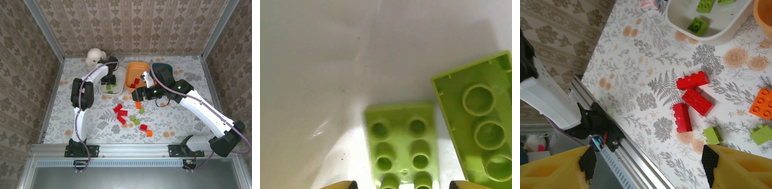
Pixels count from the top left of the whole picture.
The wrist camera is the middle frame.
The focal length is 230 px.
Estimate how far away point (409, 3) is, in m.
0.097
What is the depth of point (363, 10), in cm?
9.6
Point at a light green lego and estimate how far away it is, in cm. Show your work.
Pixel: (403, 164)
Opposite edges: (371, 168), (438, 162)
Size in the image = √((438 − 371)² + (168 − 162)²) = 67 px
Actual size ≈ 3.2 cm
Distance from the camera = focal length × actual size / size in the image = 230 × 3.2 / 67 = 11.0 cm
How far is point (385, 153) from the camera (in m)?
0.106
